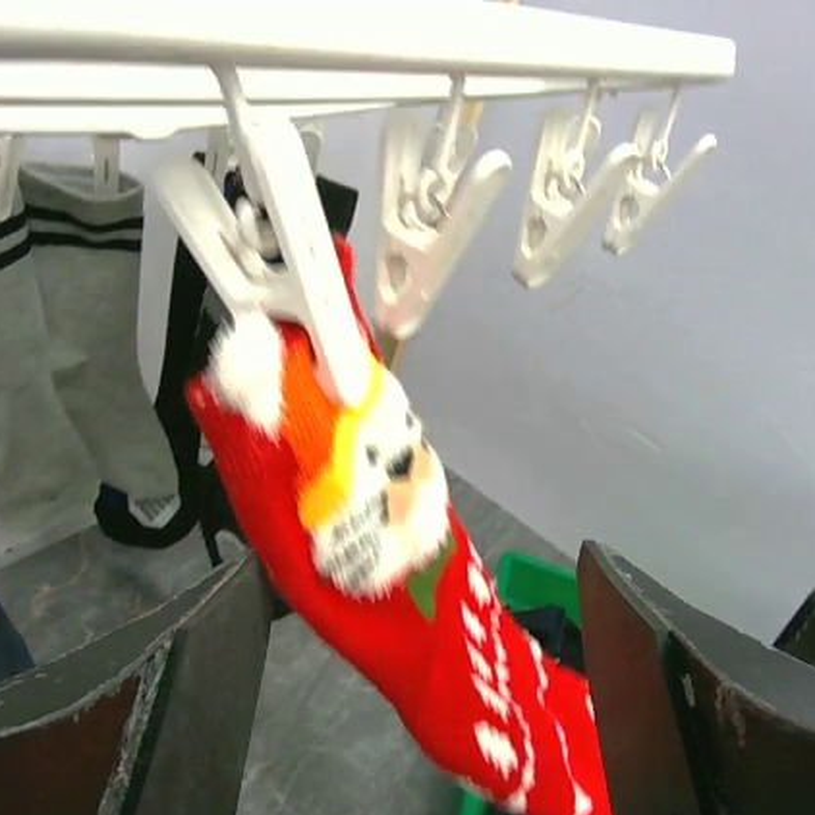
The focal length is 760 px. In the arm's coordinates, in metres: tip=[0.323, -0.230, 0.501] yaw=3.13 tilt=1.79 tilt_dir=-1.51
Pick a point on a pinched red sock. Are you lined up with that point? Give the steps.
Pinched red sock: at (337, 491)
Where the gripper would land if lowered straight down: (397, 630)
Error right in the picture ≈ -0.019 m
Error up in the picture ≈ 0.007 m
Picture right, in the arm's axes = (cos(yaw), sin(yaw)) = (cos(3.13), sin(3.13)) = (-1.000, 0.012)
Picture up, in the arm's axes = (-sin(yaw), cos(yaw)) = (-0.012, -1.000)
Move = error right * picture right + error up * picture up = -0.019 * (-1.000, 0.012) + 0.007 * (-0.012, -1.000) = (0.019, -0.007) m
Goal = tip + move = (0.323, -0.230) + (0.019, -0.007) = (0.342, -0.237) m
Distance to move = sqrt(0.019^2 + (-0.007)^2) = 0.02025 m
Lined up (within 0.02 m)? 0.02025 >= 0.02, so no
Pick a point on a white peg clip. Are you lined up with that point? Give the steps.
White peg clip: at (564, 207)
Where the gripper would land if lowered straight down: (397, 630)
Error right in the picture ≈ 0.034 m
Error up in the picture ≈ 0.131 m
Picture right, in the arm's axes = (cos(yaw), sin(yaw)) = (cos(3.13), sin(3.13)) = (-1.000, 0.012)
Picture up, in the arm's axes = (-sin(yaw), cos(yaw)) = (-0.012, -1.000)
Move = error right * picture right + error up * picture up = 0.034 * (-1.000, 0.012) + 0.131 * (-0.012, -1.000) = (-0.036, -0.131) m
Goal = tip + move = (0.323, -0.230) + (-0.036, -0.131) = (0.287, -0.361) m
Distance to move = sqrt((-0.036)^2 + (-0.131)^2) = 0.136 m
Lined up (within 0.02 m)? 0.136 >= 0.02, so no
